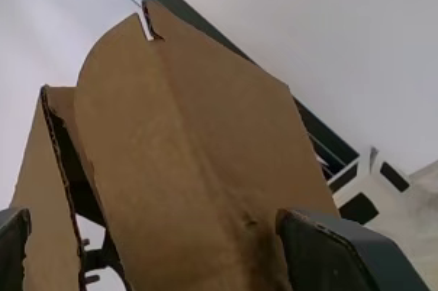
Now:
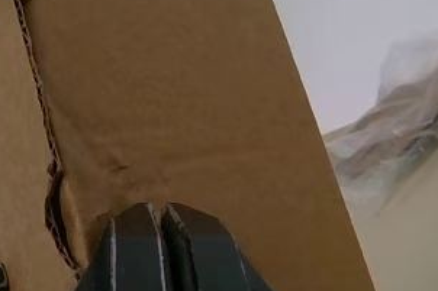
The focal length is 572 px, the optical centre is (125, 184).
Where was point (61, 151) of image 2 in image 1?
moved
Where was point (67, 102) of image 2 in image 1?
moved
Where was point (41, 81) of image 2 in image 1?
moved
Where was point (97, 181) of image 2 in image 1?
moved
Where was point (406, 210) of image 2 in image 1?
out of view
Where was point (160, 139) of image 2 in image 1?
moved
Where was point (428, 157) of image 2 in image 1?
out of view
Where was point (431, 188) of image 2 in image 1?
out of view
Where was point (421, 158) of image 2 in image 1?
out of view
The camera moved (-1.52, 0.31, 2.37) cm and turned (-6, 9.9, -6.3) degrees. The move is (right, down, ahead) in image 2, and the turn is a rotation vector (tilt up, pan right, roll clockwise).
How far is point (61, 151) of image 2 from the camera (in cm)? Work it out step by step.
Match in image 1: it moved, so can't triangulate
Estimated depth ≈ 10.3 cm
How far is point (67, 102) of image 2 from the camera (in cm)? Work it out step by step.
Match in image 1: it moved, so can't triangulate
Estimated depth ≈ 10.6 cm
